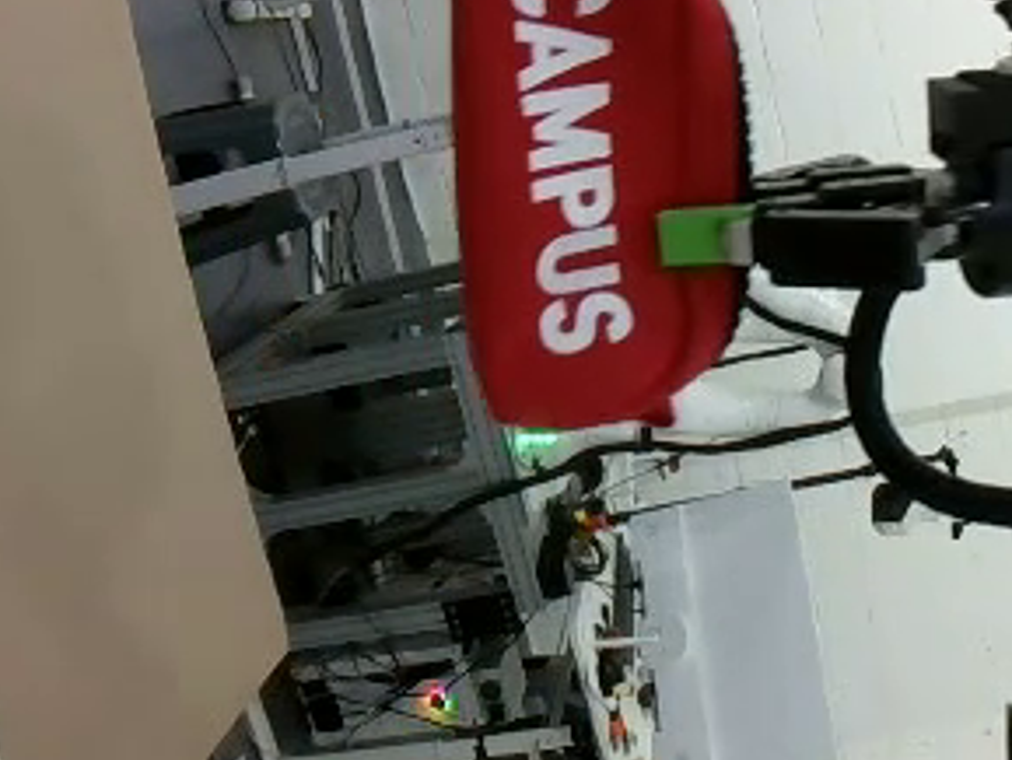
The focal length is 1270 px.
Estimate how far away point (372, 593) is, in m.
2.750
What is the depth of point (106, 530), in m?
0.741
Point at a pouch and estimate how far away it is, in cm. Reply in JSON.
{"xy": [604, 148], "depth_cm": 46.1}
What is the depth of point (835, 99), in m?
4.081
